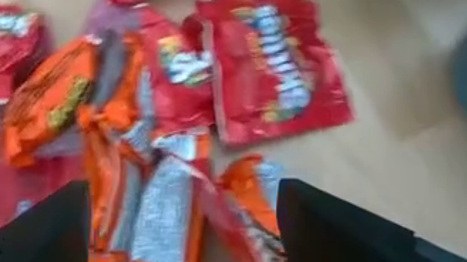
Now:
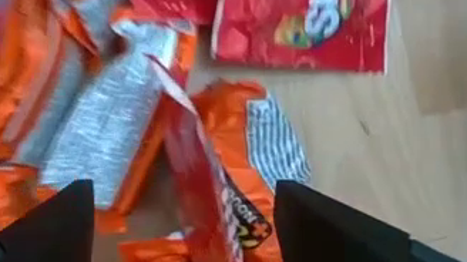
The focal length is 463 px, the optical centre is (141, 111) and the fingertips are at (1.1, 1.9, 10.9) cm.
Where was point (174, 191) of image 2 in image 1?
[225, 244]
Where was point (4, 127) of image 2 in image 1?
[99, 228]
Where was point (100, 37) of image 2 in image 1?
[145, 153]
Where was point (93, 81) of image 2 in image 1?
[148, 182]
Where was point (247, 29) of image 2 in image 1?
[243, 119]
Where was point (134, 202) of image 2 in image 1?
[198, 258]
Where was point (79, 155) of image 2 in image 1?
[151, 234]
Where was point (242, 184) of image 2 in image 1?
[268, 224]
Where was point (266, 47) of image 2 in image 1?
[262, 127]
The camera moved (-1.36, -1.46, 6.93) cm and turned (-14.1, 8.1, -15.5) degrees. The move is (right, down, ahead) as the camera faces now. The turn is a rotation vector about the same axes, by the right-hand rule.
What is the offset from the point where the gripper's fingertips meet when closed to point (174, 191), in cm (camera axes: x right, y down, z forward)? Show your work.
In image 1: (225, 244)
Lens distortion: small
Without the rotation = (225, 244) rotated by (14.1, -8.1, 15.5) degrees = (136, 135)
Parallax in y = 135 - 191 = -56 px
Pixels from centre = 135 - 111 = 24 px
Depth = (focal length · move down - pixels from centre · move ahead) / parallax = (463 · (-1.46) - 24 · 6.93) / (-56) = (-675.98 - 166.32) / (-56) = -842.3 / (-56) = 15.0 cm
Right of the camera = (x - centre x) · depth / focal length = (174 - 141) · 15.0 / 463 = 1.1 cm
Down from the camera = (y - centre y) · depth / focal length = (191 - 111) · 15.0 / 463 = 2.6 cm
From the fingertips = (right, down, depth) - fingertips = (1.1, 2.6, 15.0) - (1.1, 1.9, 10.9) = (0.0, 0.7, 4.1) cm
Between the fingers? no
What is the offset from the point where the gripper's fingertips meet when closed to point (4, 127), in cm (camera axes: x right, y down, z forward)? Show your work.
In image 1: (99, 228)
Lens distortion: small
Without the rotation = (99, 228) rotated by (14.1, -8.1, 15.5) degrees = (20, 90)
Parallax in y = 90 - 127 = -37 px
Pixels from centre = 90 - 111 = -21 px
Depth = (focal length · move down - pixels from centre · move ahead) / parallax = (463 · (-1.46) - (-21) · 6.93) / (-37) = (-675.98 - (-145.53)) / (-37) = -530.45 / (-37) = 14.3 cm
Right of the camera = (x - centre x) · depth / focal length = (4 - 141) · 14.3 / 463 = -4.2 cm
Down from the camera = (y - centre y) · depth / focal length = (127 - 111) · 14.3 / 463 = 0.5 cm
From the fingertips = (right, down, depth) - fingertips = (-4.2, 0.5, 14.3) - (1.1, 1.9, 10.9) = (-5.3, -1.4, 3.4) cm
Between the fingers? no
